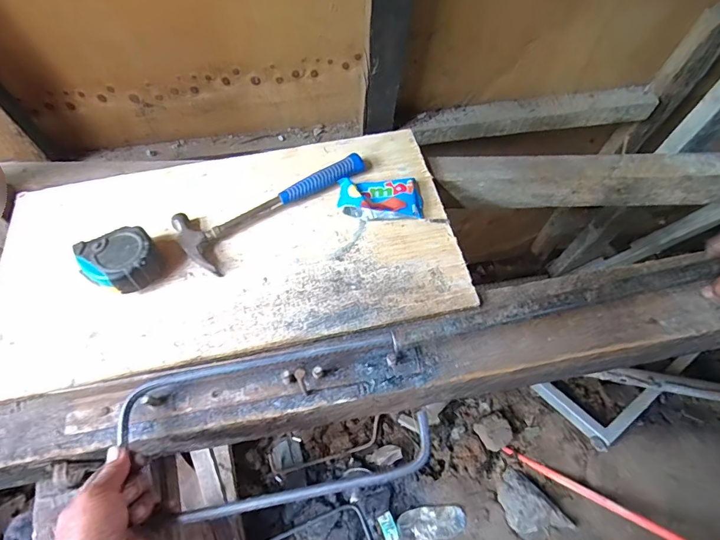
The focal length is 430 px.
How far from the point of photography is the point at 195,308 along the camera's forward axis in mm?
513

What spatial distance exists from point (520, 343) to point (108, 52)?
71.6 cm

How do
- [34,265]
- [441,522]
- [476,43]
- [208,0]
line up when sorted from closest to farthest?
[34,265]
[208,0]
[476,43]
[441,522]

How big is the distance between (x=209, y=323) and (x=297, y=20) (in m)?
0.484

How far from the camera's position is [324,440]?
1.273 metres

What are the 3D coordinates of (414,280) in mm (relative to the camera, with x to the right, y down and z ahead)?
(67, 13, 533)

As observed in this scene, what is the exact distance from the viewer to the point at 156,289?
532mm

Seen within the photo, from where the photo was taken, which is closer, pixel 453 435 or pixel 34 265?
pixel 34 265

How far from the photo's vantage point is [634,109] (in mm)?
935

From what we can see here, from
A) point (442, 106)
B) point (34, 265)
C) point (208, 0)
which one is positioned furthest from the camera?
point (442, 106)

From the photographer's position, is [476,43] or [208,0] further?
[476,43]

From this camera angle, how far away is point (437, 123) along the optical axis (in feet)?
2.864

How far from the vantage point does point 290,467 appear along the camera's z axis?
123.4 centimetres

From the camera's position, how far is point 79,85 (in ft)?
2.235

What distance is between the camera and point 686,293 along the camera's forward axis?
20.93 inches

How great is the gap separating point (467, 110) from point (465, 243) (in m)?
0.571

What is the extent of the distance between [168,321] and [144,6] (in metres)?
0.457

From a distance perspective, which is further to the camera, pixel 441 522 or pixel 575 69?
pixel 441 522

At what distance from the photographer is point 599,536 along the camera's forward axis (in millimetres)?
1071

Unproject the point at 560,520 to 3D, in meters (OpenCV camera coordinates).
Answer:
(0.505, 0.630, 1.081)

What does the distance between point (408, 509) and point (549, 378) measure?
77.3cm

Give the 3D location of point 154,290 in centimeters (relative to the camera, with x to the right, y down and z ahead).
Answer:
(-25.3, 2.5, 53.1)

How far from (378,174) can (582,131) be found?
2.369 ft
